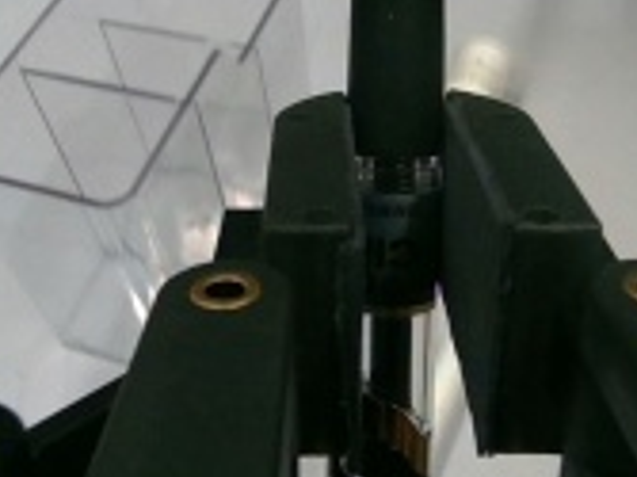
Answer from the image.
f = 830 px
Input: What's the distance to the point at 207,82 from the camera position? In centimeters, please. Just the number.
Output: 23.6
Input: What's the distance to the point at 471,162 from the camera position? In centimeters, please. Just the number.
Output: 9.1
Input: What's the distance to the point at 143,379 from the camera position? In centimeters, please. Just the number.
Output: 6.5
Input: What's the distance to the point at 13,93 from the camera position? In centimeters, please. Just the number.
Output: 24.8
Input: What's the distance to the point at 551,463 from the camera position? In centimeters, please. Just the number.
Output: 26.6
